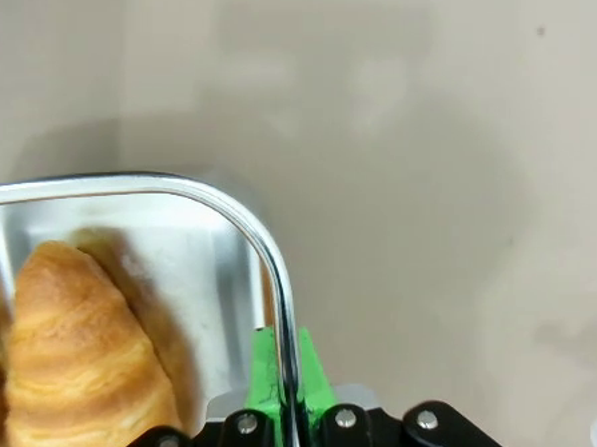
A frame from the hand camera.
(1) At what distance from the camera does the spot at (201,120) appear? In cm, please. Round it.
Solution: 18 cm
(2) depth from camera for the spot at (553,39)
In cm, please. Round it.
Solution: 17 cm
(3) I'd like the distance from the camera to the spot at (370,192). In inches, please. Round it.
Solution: 7 in
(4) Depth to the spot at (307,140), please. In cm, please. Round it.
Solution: 18 cm
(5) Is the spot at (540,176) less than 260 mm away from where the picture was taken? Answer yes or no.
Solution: yes
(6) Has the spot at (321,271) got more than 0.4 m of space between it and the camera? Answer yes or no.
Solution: no
